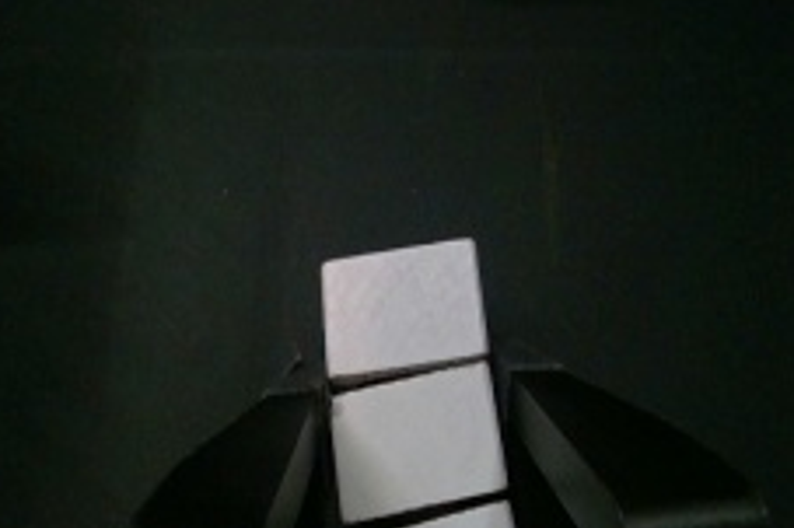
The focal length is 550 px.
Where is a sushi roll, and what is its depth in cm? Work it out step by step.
Location: (421, 449)
Edge pixels: (336, 460), (493, 425)
Apparent size = sqrt((493 - 336)^2 + (460 - 425)^2) = 161 px
Physical size: about 3.3 cm
Depth = focal length * physical size / apparent size = 550 * 3.3 / 161 = 11.3 cm
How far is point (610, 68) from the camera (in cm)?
16.2
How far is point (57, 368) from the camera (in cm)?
16.1
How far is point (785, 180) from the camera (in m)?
0.149
